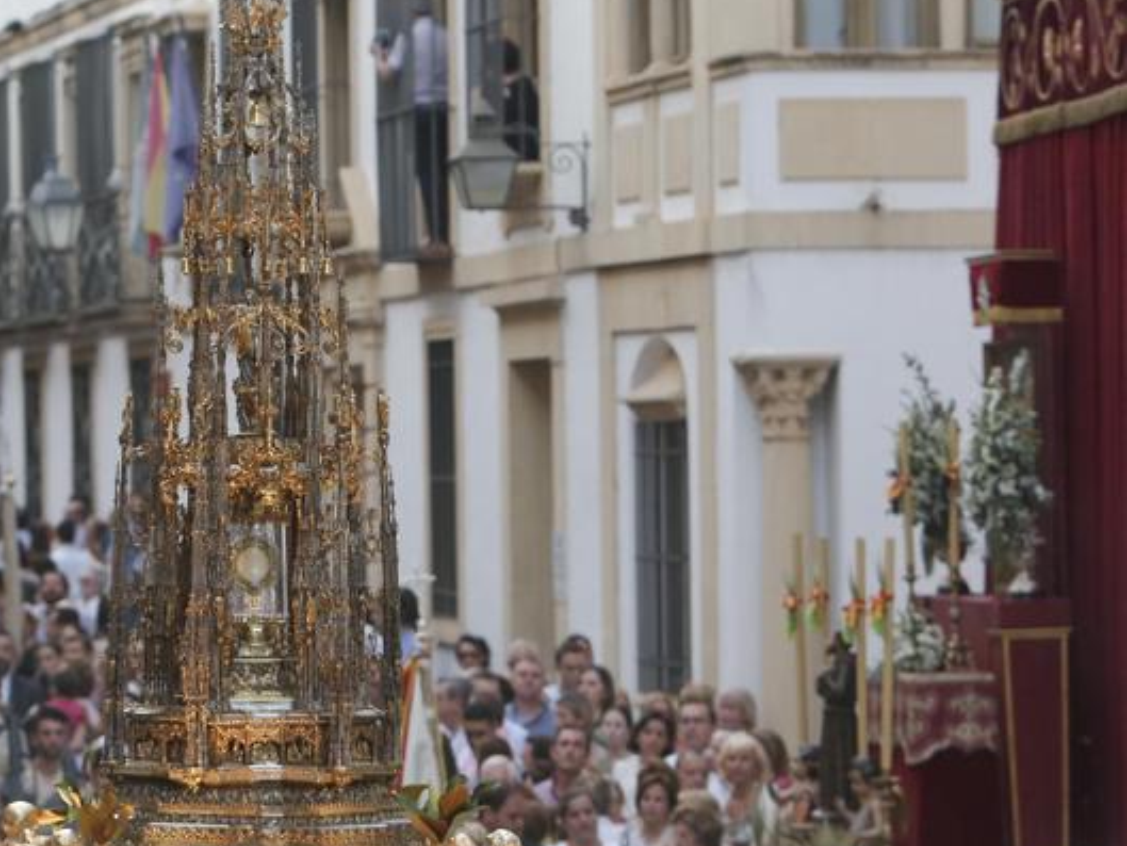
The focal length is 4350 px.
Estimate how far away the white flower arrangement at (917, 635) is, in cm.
1776.6
